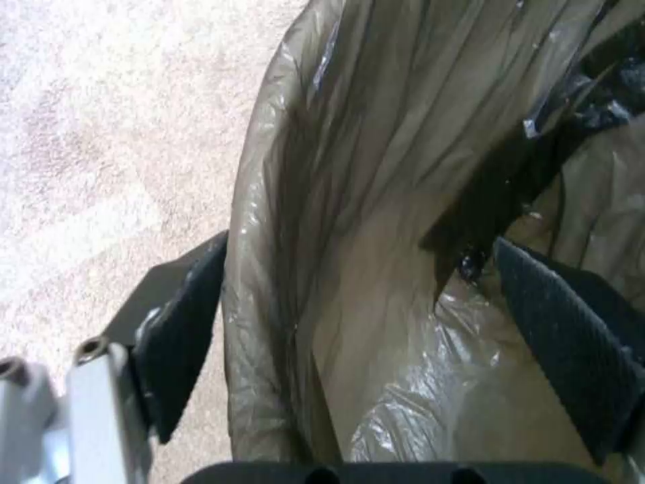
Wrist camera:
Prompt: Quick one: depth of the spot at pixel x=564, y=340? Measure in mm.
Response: It's roughly 85 mm from the lens.

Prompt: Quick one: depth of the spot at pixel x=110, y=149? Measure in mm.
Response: It's roughly 373 mm from the lens.

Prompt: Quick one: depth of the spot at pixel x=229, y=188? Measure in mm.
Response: It's roughly 370 mm from the lens.

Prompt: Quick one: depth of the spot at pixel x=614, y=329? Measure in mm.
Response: It's roughly 72 mm from the lens.

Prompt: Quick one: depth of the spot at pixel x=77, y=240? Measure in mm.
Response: It's roughly 332 mm from the lens.

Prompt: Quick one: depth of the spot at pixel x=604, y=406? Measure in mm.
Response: It's roughly 74 mm from the lens.

